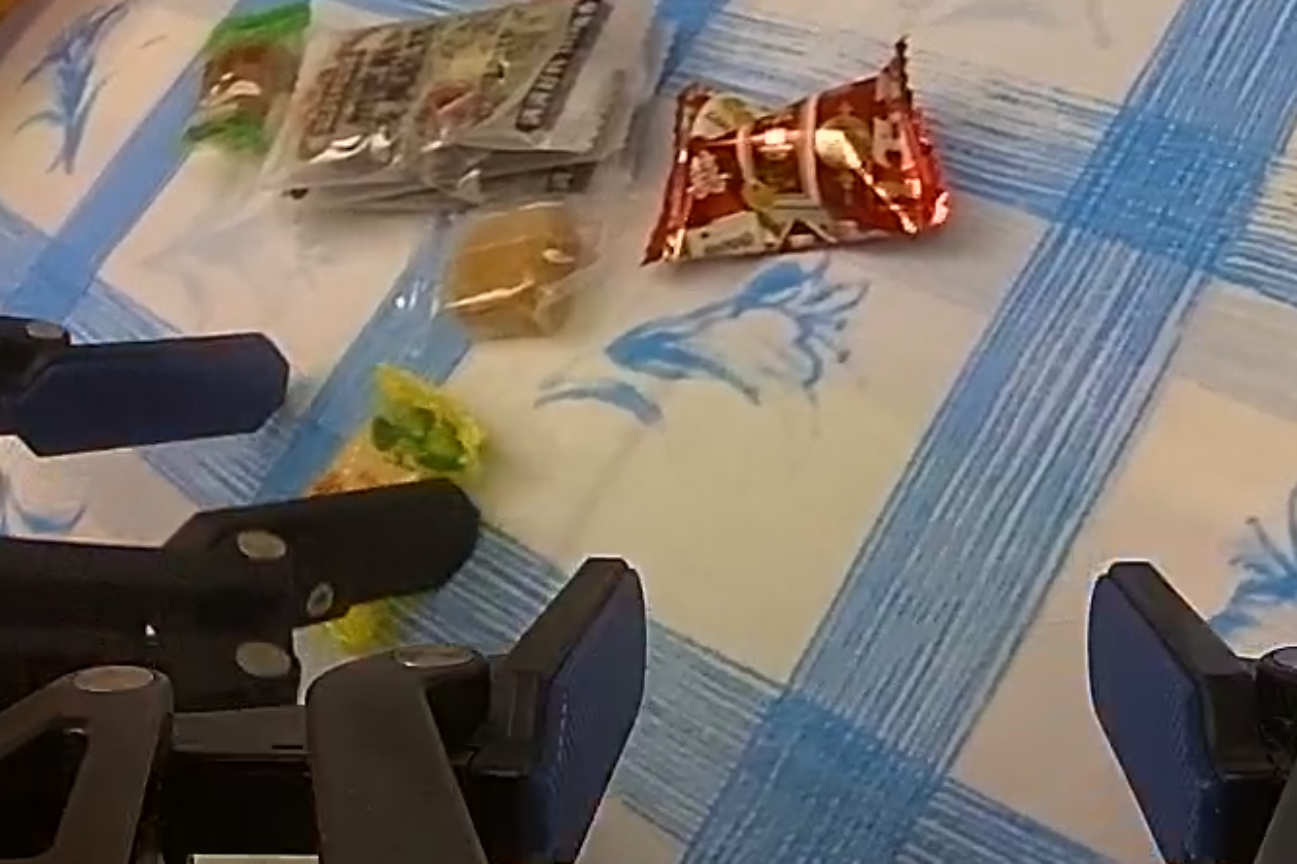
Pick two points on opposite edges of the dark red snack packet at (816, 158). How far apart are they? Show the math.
Actual span ~ 4.7 cm
Edges: (667, 190), (931, 135)
Span in the image = sqrt((931 - 667)**2 + (190 - 135)**2) = 270 px
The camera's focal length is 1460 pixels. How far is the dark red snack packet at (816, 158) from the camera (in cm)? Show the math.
Depth = focal length * actual span / span in the image = 1460 * 4.7 / 270 = 25.4 cm
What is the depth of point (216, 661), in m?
0.167
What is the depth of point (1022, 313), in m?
0.227
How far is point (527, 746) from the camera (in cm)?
9.2
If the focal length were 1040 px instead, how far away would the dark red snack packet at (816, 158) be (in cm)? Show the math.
Depth = focal length * actual span / span in the image = 1040 * 4.7 / 270 = 18.1 cm
